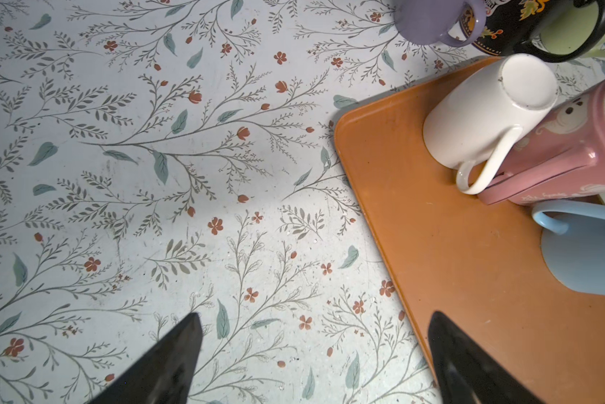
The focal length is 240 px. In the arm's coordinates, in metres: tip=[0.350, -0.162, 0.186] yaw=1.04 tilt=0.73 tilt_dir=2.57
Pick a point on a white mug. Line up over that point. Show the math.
White mug: pixel (503, 100)
Spot straight below the gripper: (305, 284)
Gap right in the picture ≈ 0.164 m
Gap up in the picture ≈ 0.143 m
Picture right, in the arm's axes = (cos(yaw), sin(yaw)) = (cos(1.04), sin(1.04)) = (0.506, 0.862)
Picture up, in the arm's axes = (-sin(yaw), cos(yaw)) = (-0.862, 0.506)
Move = gap right × picture right + gap up × picture up = 0.164 × (0.506, 0.862) + 0.143 × (-0.862, 0.506) = (-0.040, 0.214) m
New position = tip + move = (0.350, -0.162) + (-0.040, 0.214) = (0.310, 0.052) m
Distance to move = √((-0.040)² + 0.214²) = 0.218 m
Lined up before the move (within 0.02 m)? 0.218 ≥ 0.02, so no
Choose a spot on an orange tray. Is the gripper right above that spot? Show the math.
Orange tray: pixel (577, 344)
Spot straight below the gripper: (305, 284)
Gap right in the picture ≈ 0.291 m
Gap up in the picture ≈ -0.060 m
Picture right, in the arm's axes = (cos(yaw), sin(yaw)) = (cos(1.04), sin(1.04)) = (0.506, 0.862)
Picture up, in the arm's axes = (-sin(yaw), cos(yaw)) = (-0.862, 0.506)
Move = gap right × picture right + gap up × picture up = 0.291 × (0.506, 0.862) + (-0.060) × (-0.862, 0.506) = (0.199, 0.220) m
New position = tip + move = (0.350, -0.162) + (0.199, 0.220) = (0.549, 0.058) m
Distance to move = √(0.199² + 0.220²) = 0.297 m
Lined up (within 0.02 m)? 0.297 ≥ 0.02, so no
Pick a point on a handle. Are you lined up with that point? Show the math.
Handle: pixel (510, 136)
Spot straight below the gripper: (305, 284)
Gap right in the picture ≈ 0.180 m
Gap up in the picture ≈ 0.121 m
Picture right, in the arm's axes = (cos(yaw), sin(yaw)) = (cos(1.04), sin(1.04)) = (0.506, 0.862)
Picture up, in the arm's axes = (-sin(yaw), cos(yaw)) = (-0.862, 0.506)
Move = gap right × picture right + gap up × picture up = 0.180 × (0.506, 0.862) + 0.121 × (-0.862, 0.506) = (-0.013, 0.216) m
New position = tip + move = (0.350, -0.162) + (-0.013, 0.216) = (0.337, 0.054) m
Distance to move = √((-0.013)² + 0.216²) = 0.216 m
Lined up (within 0.02 m)? 0.216 ≥ 0.02, so no
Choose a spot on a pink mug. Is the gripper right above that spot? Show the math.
Pink mug: pixel (592, 148)
Spot straight below the gripper: (305, 284)
Gap right in the picture ≈ 0.225 m
Gap up in the picture ≈ 0.102 m
Picture right, in the arm's axes = (cos(yaw), sin(yaw)) = (cos(1.04), sin(1.04)) = (0.506, 0.862)
Picture up, in the arm's axes = (-sin(yaw), cos(yaw)) = (-0.862, 0.506)
Move = gap right × picture right + gap up × picture up = 0.225 × (0.506, 0.862) + 0.102 × (-0.862, 0.506) = (0.026, 0.246) m
New position = tip + move = (0.350, -0.162) + (0.026, 0.246) = (0.376, 0.084) m
Distance to move = √(0.026² + 0.246²) = 0.247 m
Lined up (within 0.02 m)? 0.247 ≥ 0.02, so no
